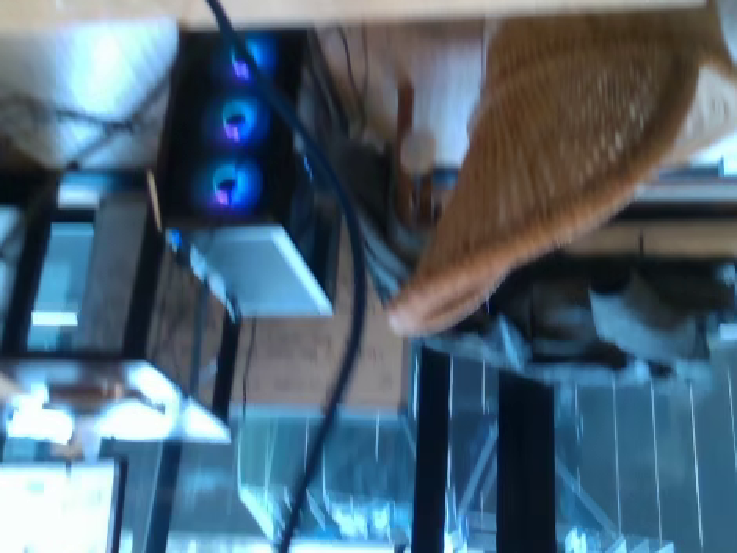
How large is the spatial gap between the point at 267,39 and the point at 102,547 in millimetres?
980

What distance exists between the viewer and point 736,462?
113.93 inches

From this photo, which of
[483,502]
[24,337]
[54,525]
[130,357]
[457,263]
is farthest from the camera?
[483,502]

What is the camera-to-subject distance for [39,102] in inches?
79.83

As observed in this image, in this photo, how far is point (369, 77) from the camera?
1.87 m

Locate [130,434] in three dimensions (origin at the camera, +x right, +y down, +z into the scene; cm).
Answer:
(-48.7, 32.5, 195.9)

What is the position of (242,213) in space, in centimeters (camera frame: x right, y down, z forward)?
(-20.9, -10.4, 157.4)

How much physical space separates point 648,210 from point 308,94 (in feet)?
2.32

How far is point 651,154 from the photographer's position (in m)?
1.15

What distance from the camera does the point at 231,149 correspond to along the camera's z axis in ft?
5.31

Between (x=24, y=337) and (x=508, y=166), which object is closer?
(x=508, y=166)

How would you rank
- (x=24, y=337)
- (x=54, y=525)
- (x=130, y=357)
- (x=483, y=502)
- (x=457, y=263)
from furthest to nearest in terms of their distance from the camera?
(x=483, y=502), (x=24, y=337), (x=54, y=525), (x=130, y=357), (x=457, y=263)

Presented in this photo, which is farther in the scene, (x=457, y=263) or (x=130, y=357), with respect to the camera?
(x=130, y=357)

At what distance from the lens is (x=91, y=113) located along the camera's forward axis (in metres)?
2.06

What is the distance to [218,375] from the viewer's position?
206.9cm

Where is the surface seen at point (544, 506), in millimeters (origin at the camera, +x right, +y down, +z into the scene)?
(409, 534, 2232)

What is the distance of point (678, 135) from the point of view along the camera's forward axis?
1.16 metres

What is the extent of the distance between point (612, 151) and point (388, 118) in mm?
900

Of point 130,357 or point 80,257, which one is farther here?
point 80,257

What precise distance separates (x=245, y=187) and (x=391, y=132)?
539 millimetres

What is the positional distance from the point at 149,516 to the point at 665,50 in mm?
1761

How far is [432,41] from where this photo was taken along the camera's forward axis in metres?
1.76

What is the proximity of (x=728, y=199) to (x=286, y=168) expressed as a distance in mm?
896
